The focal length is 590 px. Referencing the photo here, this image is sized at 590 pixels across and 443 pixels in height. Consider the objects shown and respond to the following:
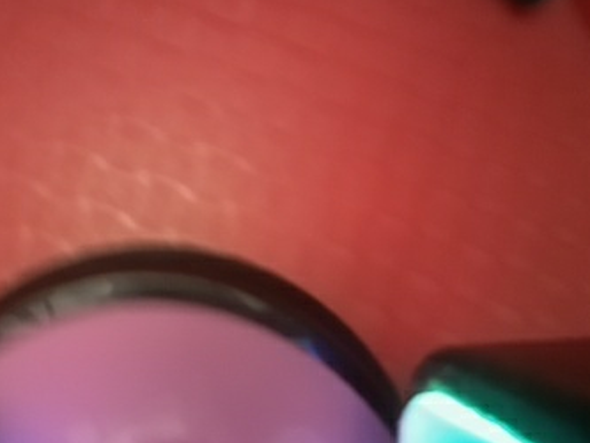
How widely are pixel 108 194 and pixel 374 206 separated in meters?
0.047

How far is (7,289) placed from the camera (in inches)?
3.40

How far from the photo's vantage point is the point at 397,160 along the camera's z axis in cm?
11.0

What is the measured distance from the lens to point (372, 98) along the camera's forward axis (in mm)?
111

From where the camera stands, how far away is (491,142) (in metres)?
0.115

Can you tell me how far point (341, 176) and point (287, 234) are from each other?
0.047 feet

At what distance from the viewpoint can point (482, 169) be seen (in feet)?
0.373

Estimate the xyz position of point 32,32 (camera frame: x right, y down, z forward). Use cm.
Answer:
(-4.6, -3.4, 9.8)

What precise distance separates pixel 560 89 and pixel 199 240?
7.5cm

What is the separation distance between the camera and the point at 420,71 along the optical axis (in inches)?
4.46

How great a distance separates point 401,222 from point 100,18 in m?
0.065

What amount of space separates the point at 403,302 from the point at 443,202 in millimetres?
20

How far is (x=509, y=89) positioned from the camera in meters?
0.117

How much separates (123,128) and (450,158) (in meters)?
0.060

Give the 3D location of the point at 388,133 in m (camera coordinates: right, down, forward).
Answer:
(0.017, -0.016, 0.110)

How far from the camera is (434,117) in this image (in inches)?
4.44

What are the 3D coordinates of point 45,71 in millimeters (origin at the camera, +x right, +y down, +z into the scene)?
(-44, -27, 98)

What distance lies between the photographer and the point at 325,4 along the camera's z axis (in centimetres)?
11.1
